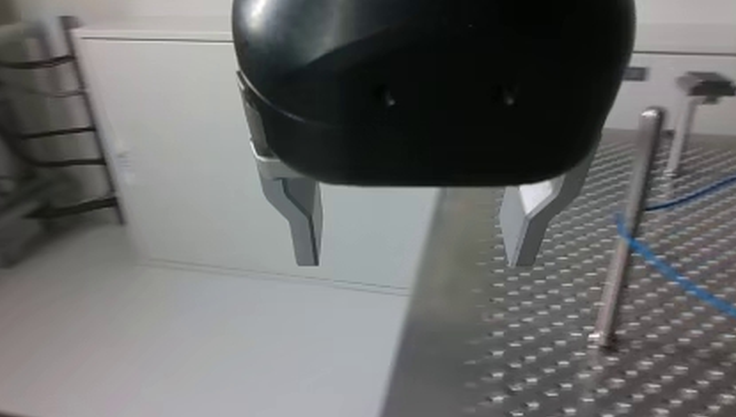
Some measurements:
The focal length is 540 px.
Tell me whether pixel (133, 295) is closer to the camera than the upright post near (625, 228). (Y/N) N
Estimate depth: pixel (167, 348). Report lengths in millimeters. 1369 mm
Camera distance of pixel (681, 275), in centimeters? 42.2 cm
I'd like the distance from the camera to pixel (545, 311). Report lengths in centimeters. 38.4 cm
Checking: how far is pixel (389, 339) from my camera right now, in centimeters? 137.3 cm
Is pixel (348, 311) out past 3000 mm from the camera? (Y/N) N
